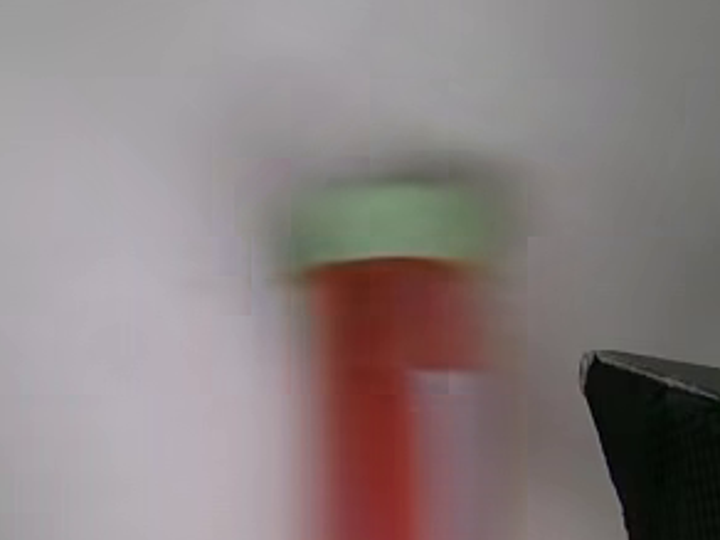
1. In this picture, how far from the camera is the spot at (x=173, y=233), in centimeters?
16.8 cm
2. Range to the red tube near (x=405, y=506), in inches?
5.8 in
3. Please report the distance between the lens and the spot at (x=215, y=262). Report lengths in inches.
6.5 in
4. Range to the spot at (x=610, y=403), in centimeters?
10.3 cm
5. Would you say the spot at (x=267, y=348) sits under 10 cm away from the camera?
No
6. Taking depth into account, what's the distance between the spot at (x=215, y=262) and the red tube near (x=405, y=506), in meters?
0.052 m
